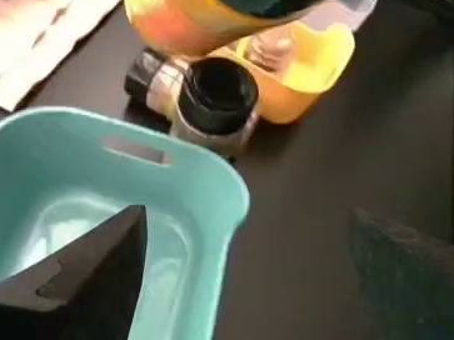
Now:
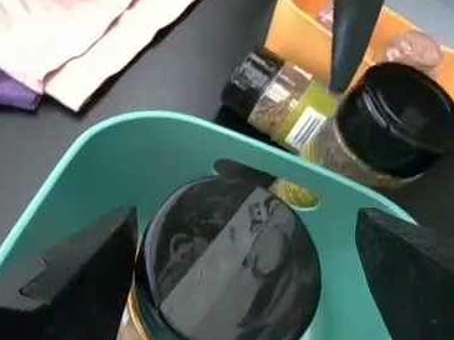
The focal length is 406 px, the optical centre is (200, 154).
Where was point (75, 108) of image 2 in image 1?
[10, 109]
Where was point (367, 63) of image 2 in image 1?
[233, 54]
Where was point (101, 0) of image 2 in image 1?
[28, 20]
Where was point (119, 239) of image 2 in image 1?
on the gripper
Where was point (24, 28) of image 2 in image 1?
out of view
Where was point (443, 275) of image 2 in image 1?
on the gripper
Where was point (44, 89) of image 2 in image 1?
out of view
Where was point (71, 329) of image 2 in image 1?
on the gripper
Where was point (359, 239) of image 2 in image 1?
on the gripper
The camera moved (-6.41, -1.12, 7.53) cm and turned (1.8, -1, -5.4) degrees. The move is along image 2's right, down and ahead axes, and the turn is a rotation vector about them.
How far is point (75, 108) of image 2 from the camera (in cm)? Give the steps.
In image 1: (10, 109)
Lens distortion: small
Corrected for the turn = (10, 109) rotated by (-1.8, 1, 5.4) degrees = (24, 105)
Shift in x = 24 − 75 = -51 px
Pixels from centre = 24 − 200 = -176 px
Depth = (focal length × move right − pixels from centre × move ahead) / shift = (406 × (-6.41) − (-176) × 7.53) / (-51) = (-2602.46 − (-1325.28)) / (-51) = -1277.18 / (-51) = 25.0 cm
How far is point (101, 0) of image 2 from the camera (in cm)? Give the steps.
In image 1: (28, 20)
Lens distortion: small
Corrected for the turn = (28, 20) rotated by (-1.8, 1, 5.4) degrees = (51, 20)
Shift in x = 51 − 101 = -50 px
Pixels from centre = 51 − 200 = -149 px
Depth = (focal length × move right − pixels from centre × move ahead) / shift = (406 × (-6.41) − (-149) × 7.53) / (-50) = (-2602.46 − (-1121.97)) / (-50) = -1480.49 / (-50) = 29.6 cm
